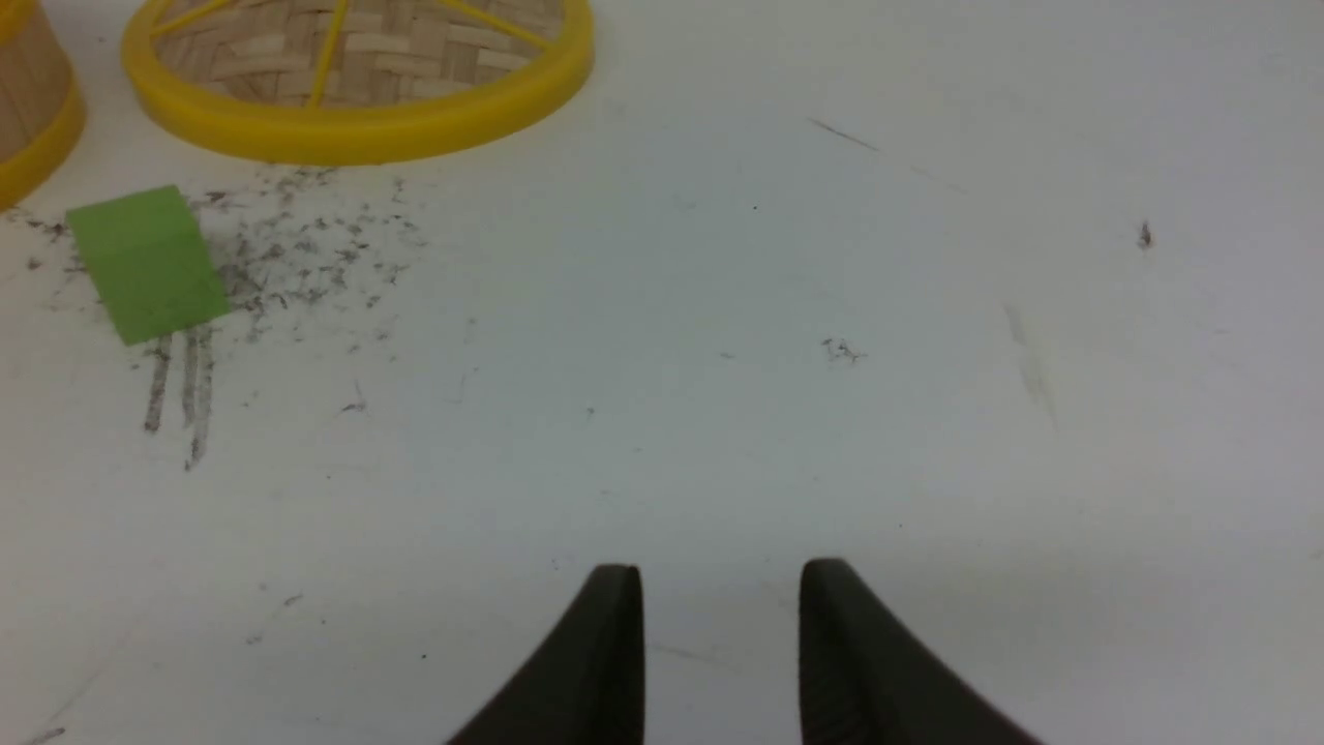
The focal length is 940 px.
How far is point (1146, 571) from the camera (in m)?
0.259
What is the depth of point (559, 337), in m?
0.321
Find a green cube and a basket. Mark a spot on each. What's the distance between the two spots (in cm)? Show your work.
Green cube: at (136, 231), depth ≈ 29.9 cm
Basket: at (43, 112), depth ≈ 37.7 cm
Offset across the image ≈ 10.3 cm
Depth offset = 37.7 − 29.9 = 7.8 cm
Total distance = √(offset across the image² + depth offset²) = √(10.3² + 7.8²) = 12.9 cm
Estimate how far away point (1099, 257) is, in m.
0.366
